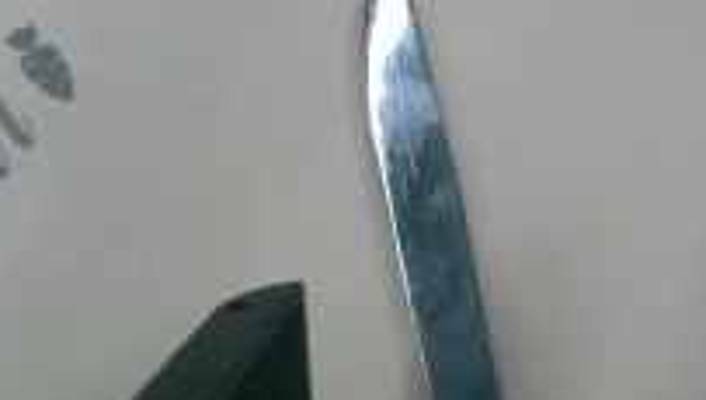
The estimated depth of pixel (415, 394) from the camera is 142 mm.
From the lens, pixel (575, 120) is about 162 mm away.
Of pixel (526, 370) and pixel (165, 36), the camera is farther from pixel (165, 36).
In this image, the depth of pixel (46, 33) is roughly 174 mm.
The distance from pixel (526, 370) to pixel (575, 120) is 56 mm.
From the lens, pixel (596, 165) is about 158 mm away.
